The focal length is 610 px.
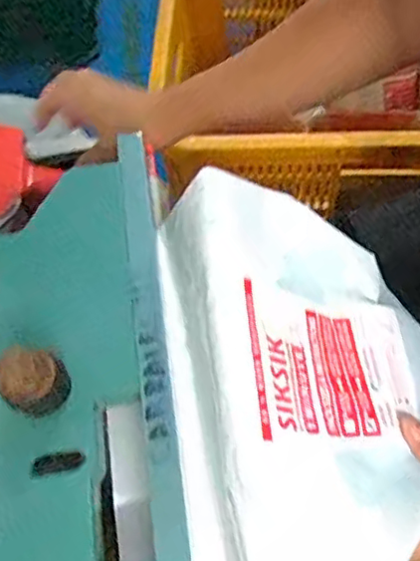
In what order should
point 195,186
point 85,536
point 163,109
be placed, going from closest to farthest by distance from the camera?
1. point 85,536
2. point 195,186
3. point 163,109

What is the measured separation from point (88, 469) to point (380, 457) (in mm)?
167

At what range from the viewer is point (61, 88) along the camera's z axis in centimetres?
56.8

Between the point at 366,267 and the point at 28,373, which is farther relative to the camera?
the point at 366,267

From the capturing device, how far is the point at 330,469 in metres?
0.336

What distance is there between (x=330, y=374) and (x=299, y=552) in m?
0.110

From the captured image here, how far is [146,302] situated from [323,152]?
13.46 inches

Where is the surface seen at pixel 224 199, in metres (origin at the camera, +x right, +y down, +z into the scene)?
(0.010, -0.049, 0.377)

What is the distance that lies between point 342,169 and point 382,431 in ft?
1.208

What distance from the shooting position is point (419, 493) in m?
0.343

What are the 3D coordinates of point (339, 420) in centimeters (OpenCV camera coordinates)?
(7.7, 8.2, 34.8)

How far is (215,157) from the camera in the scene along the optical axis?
2.187 feet

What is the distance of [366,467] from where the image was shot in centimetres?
34.5

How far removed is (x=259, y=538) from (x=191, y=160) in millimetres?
475

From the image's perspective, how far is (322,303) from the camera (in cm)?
39.8

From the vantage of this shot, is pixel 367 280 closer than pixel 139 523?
No

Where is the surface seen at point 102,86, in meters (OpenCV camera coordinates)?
(-0.093, -0.171, 0.556)

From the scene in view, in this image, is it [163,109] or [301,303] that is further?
[163,109]

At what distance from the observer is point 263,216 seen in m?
0.396

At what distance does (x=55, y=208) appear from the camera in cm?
41.9

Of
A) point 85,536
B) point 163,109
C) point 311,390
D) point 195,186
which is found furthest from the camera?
point 163,109

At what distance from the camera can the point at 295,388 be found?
34.1 centimetres

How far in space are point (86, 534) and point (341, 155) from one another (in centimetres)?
46.6
